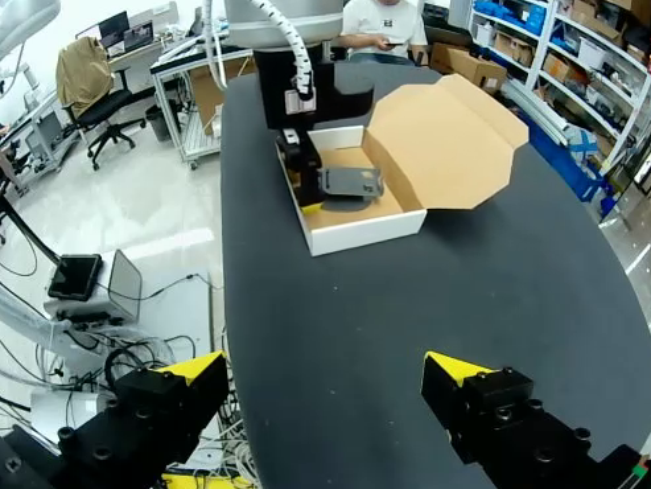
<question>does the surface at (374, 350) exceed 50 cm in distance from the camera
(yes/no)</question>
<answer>no</answer>
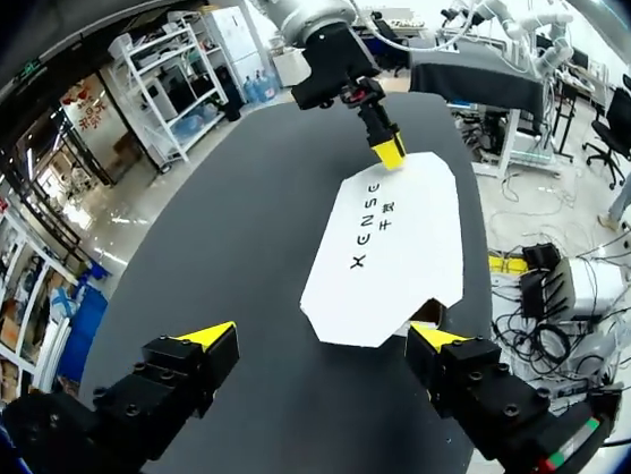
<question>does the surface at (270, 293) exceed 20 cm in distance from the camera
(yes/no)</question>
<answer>yes</answer>
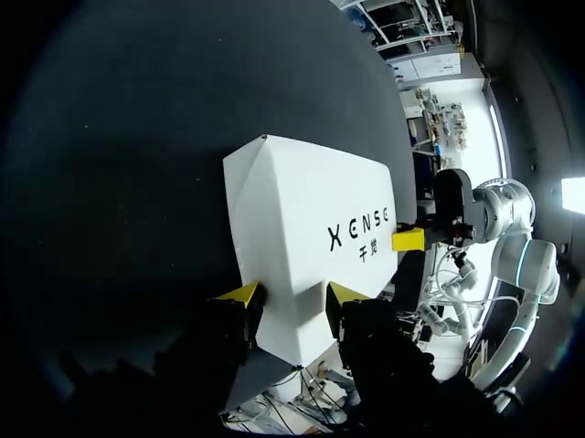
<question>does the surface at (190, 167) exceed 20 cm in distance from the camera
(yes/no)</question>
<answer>no</answer>
